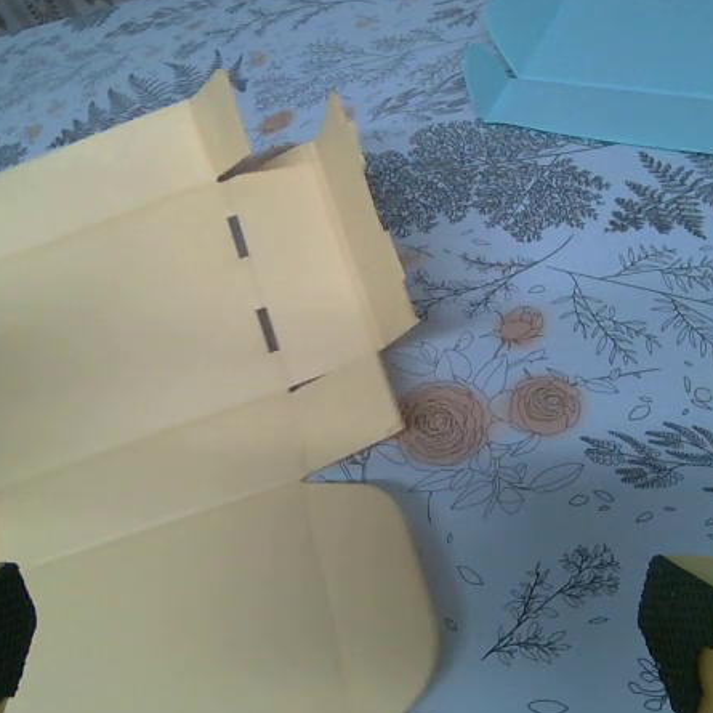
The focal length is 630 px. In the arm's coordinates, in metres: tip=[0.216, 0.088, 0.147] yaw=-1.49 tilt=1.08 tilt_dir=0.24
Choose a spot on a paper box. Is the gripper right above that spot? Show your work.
Paper box: pixel (149, 335)
Going straight down, the gripper lands at: (453, 698)
Error right in the picture ≈ -0.114 m
Error up in the picture ≈ 0.146 m
Picture right, in the arm's axes = (cos(yaw), sin(yaw)) = (cos(-1.49), sin(-1.49)) = (0.081, -0.997)
Picture up, in the arm's axes = (-sin(yaw), cos(yaw)) = (0.997, 0.081)
Move = error right * picture right + error up * picture up = -0.114 * (0.081, -0.997) + 0.146 * (0.997, 0.081) = (0.136, 0.125) m
Target = tip + move = (0.216, 0.088) + (0.136, 0.125) = (0.352, 0.213) m
Length of the move = sqrt(0.136^2 + 0.125^2) = 0.185 m
Lined up (within 0.02 m)? 0.185 >= 0.02, so no
